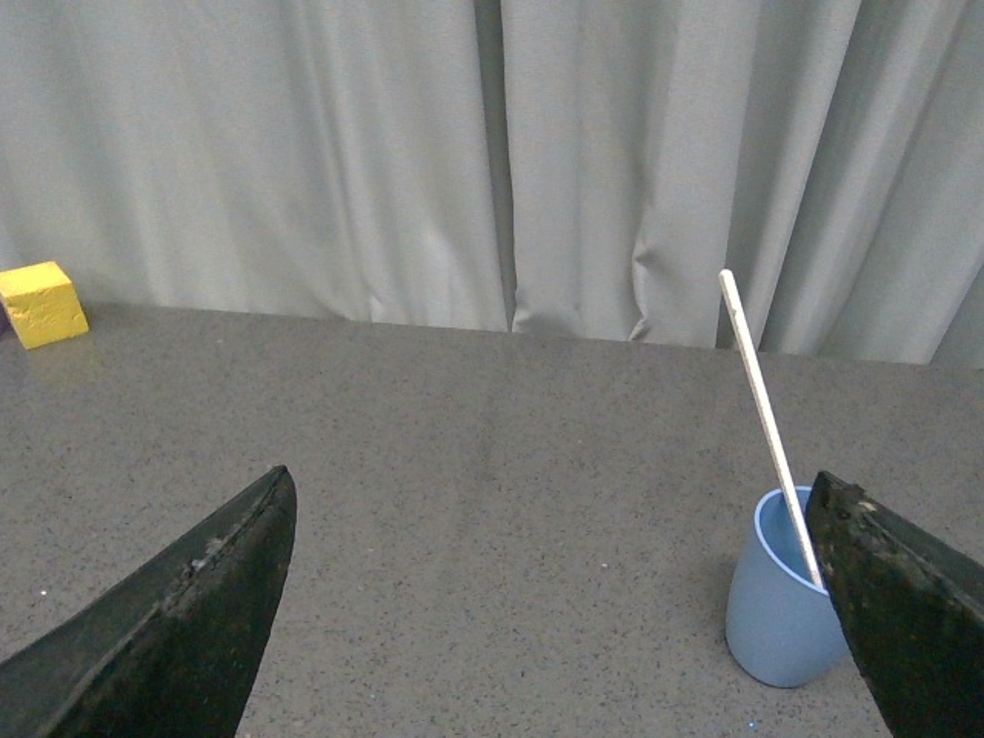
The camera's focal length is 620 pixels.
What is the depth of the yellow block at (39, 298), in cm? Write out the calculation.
Physical size ≈ 8.0 cm
Edges: (27, 267), (56, 341)
Size in the image = sqrt((56 - 27)^2 + (341 - 267)^2) = 79 px
Depth = focal length * physical size / size in the image = 620 * 8.0 / 79 = 62.8 cm
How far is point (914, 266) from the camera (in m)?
0.65
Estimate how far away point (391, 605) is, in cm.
39.8
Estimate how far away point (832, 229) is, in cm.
62.1
